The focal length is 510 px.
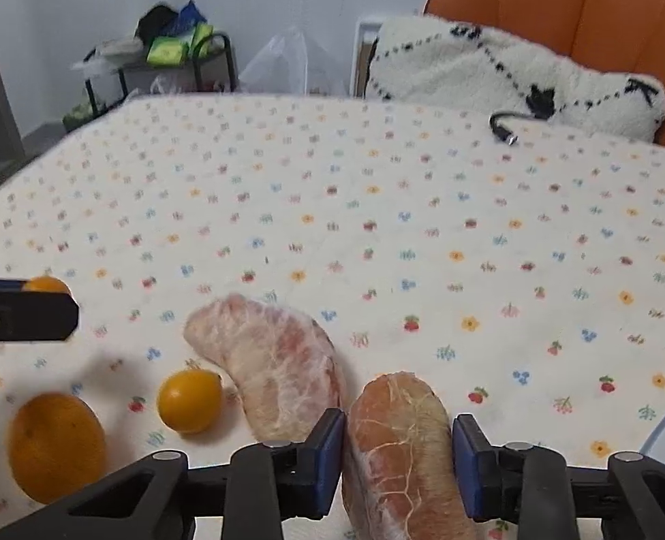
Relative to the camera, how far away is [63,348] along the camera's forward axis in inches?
9.18

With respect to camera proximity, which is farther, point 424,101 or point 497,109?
point 424,101

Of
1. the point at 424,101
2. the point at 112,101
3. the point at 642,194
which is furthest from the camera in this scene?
the point at 112,101

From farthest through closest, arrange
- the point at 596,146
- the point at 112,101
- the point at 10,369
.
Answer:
1. the point at 112,101
2. the point at 596,146
3. the point at 10,369

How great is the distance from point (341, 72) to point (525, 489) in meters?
1.660

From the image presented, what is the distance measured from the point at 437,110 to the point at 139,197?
0.246 metres

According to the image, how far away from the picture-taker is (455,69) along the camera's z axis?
2.266ft

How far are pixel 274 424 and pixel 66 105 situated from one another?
264.9 centimetres

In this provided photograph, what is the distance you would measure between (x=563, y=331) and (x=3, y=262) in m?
0.346

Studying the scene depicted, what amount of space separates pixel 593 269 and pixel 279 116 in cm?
28.7

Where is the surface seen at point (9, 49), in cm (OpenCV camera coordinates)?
(-177.9, -119.4, 215.6)

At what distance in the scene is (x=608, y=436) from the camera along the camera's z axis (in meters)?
0.167

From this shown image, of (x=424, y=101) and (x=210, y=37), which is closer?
(x=424, y=101)

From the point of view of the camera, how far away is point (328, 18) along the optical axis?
1.573 metres

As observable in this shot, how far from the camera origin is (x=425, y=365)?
0.672 feet

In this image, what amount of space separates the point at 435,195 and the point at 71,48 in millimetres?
2393

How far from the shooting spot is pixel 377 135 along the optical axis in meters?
0.372

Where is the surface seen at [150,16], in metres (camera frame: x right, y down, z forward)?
(-0.705, -0.944, 1.651)

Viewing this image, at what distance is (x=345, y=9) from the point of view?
1531 millimetres

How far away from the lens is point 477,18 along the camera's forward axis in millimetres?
737

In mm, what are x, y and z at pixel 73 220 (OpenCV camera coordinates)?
(-185, -37, 327)

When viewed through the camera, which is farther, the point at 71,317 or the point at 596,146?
the point at 596,146

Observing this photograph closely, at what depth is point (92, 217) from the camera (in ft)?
1.067
